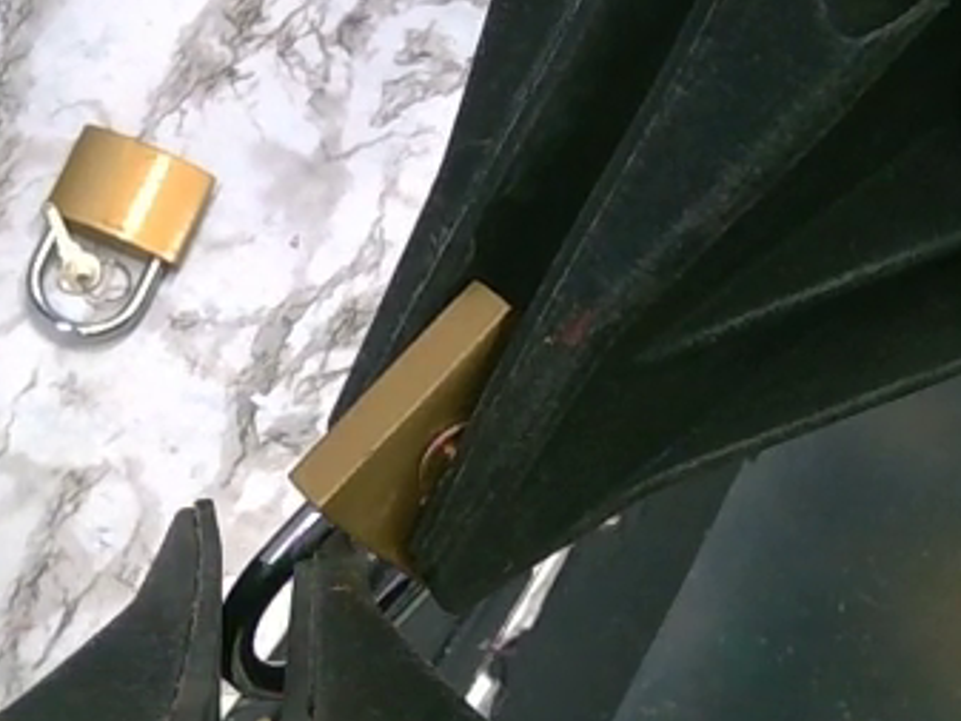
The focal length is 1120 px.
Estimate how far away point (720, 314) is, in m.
0.116
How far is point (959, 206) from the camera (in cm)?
11.3
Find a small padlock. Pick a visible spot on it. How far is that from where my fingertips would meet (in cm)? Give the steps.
Where the fingertips would meet: pixel (276, 542), depth ≈ 14.9 cm
Small padlock: pixel (129, 195), depth ≈ 51.5 cm
Forward = object depth − fingertip depth = 51.5 − 14.9 = 36.6 cm
Right of the fingertips ≈ -8.3 cm
Down from the fingertips ≈ -11.4 cm
Total distance = √(forward² + right² + down²) = √(36.6² + (-8.3)² + (-11.4)²) = 39.2 cm
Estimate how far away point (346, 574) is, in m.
0.119
